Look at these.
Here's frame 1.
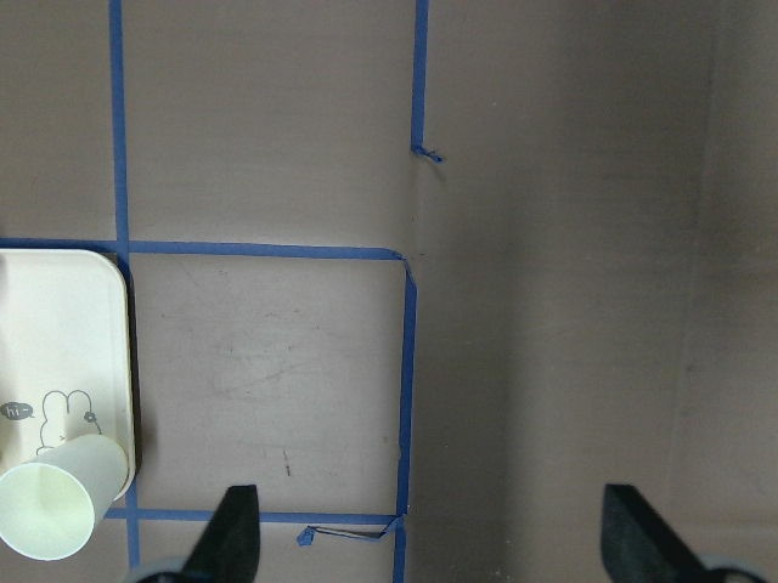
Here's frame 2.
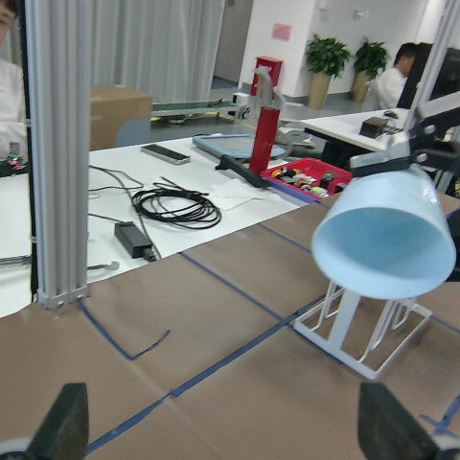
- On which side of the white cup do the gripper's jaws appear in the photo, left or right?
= left
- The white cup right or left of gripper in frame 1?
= left
